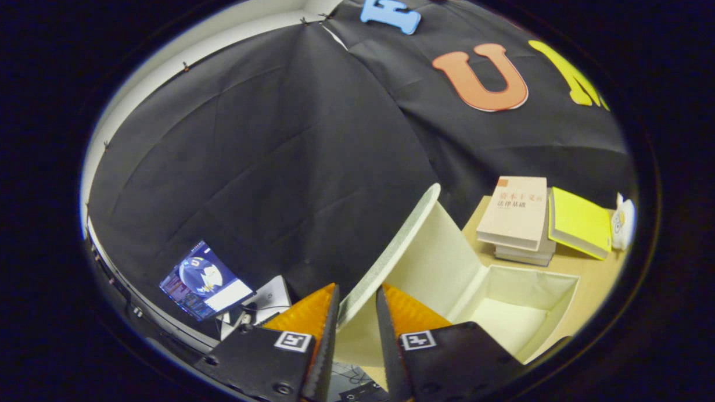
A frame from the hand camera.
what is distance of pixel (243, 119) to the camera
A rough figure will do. approximately 22 inches
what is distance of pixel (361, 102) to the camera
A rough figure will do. approximately 26 inches
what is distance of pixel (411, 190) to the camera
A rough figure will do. approximately 31 inches
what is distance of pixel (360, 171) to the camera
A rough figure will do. approximately 28 inches
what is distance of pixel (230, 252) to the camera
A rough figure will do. approximately 24 inches
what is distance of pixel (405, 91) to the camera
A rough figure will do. approximately 27 inches
